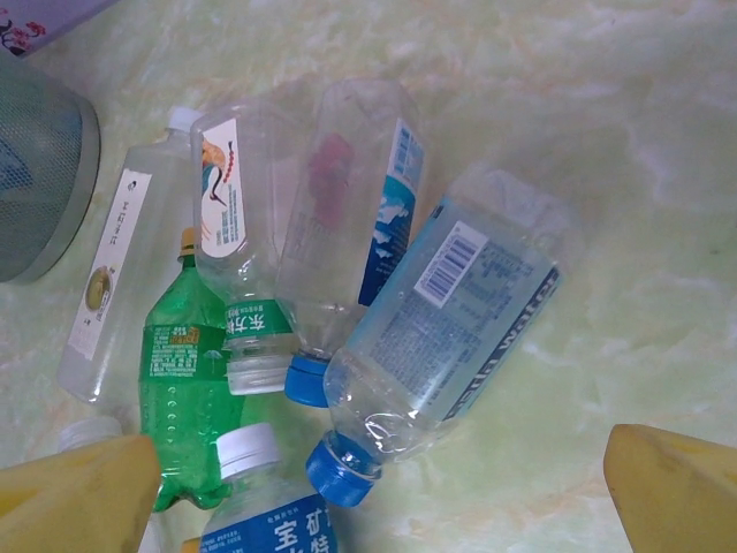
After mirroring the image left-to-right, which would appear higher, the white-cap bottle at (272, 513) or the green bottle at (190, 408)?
the green bottle
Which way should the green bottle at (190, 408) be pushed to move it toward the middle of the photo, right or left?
right
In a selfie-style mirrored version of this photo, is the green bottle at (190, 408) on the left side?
no
